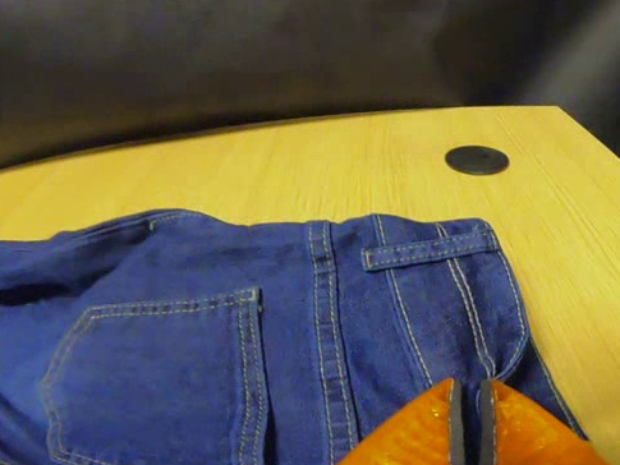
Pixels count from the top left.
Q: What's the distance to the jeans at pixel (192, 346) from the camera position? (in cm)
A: It's 18.8cm away.
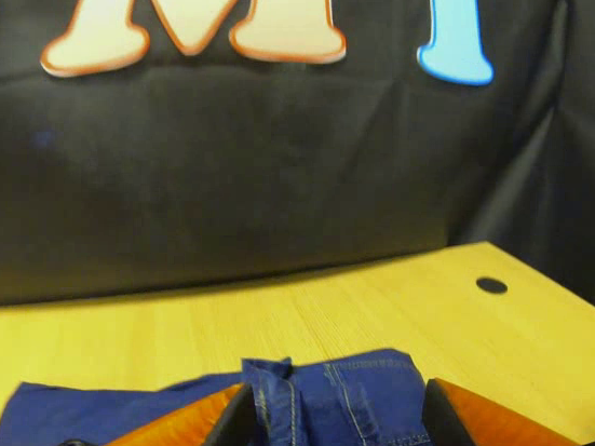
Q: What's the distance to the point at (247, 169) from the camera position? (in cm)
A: It's 38.6cm away.
